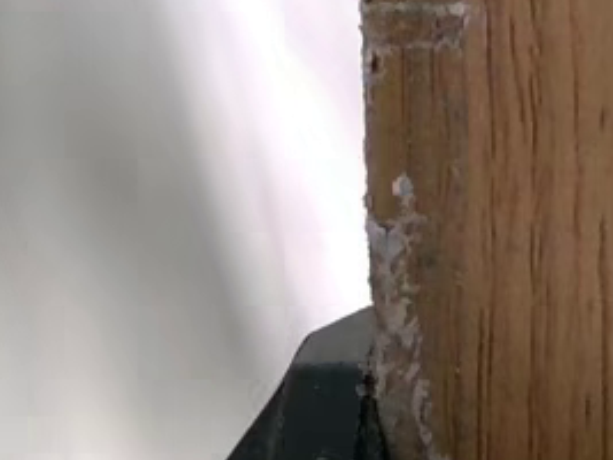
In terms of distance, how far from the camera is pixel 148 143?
26.9cm

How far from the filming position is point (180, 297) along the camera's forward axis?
258 mm

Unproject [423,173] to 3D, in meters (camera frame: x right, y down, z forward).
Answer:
(0.009, -0.004, 0.066)

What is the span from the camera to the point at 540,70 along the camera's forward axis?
0.211ft

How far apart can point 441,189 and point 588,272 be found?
1.2cm

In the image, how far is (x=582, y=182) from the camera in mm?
63

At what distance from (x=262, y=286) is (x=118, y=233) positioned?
3.16 inches

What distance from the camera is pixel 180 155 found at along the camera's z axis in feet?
0.934

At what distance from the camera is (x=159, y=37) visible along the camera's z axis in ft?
0.972

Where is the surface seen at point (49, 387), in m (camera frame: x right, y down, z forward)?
(-0.053, 0.033, 0.197)

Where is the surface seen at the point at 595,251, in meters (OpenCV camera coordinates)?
(0.021, 0.002, 0.063)

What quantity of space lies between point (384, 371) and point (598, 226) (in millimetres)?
19

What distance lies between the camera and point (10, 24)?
225mm

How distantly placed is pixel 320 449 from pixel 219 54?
278 millimetres

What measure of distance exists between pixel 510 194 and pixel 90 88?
0.201 m

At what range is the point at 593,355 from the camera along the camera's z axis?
0.205 ft

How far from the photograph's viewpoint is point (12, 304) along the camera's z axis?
0.195 meters
